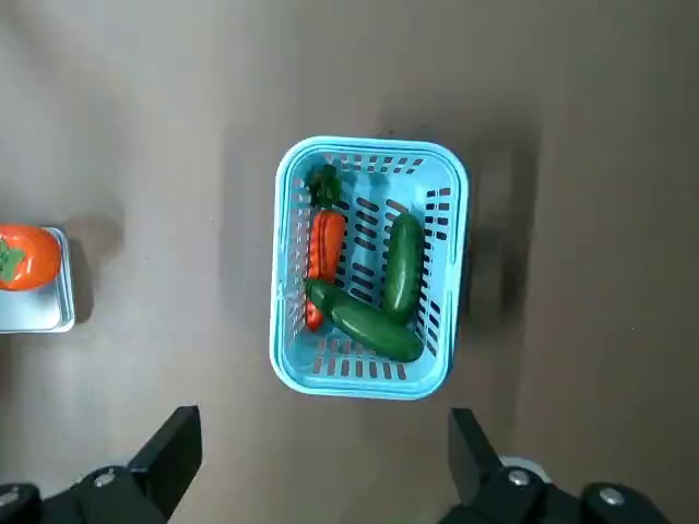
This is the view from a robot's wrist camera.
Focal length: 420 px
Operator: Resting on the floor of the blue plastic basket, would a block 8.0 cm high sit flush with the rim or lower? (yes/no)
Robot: yes
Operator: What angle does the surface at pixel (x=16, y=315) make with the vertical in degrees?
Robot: 88°
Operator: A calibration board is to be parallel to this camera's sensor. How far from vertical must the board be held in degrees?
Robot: 83°
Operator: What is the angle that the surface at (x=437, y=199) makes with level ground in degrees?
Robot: 85°
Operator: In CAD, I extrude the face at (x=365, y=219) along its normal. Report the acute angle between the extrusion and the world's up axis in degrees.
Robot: 1°
